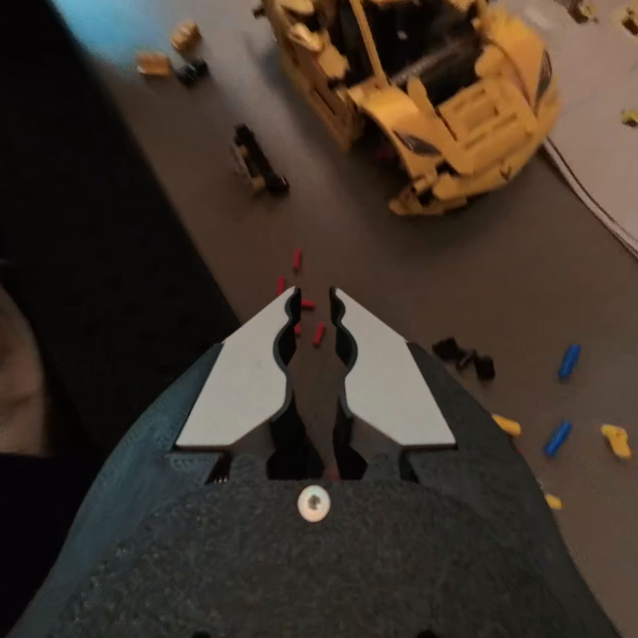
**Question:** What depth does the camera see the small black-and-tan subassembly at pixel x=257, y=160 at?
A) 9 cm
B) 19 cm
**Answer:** B)

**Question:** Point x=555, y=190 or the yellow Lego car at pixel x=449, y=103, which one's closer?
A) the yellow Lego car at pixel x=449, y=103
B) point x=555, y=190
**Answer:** A)

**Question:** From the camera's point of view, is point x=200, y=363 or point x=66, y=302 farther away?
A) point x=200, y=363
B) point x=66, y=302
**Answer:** B)

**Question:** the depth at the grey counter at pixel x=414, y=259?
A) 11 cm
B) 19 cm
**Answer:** B)

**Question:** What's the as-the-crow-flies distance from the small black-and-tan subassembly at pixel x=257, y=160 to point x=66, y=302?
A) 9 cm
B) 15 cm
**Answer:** B)

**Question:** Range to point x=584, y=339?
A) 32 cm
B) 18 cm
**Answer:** B)

